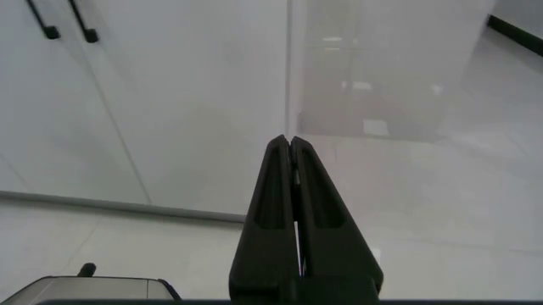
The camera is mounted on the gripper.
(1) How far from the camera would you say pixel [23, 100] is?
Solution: approx. 61.3 centimetres
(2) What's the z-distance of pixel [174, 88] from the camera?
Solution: approx. 52.7 centimetres
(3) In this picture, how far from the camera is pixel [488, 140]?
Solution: approx. 104.7 centimetres
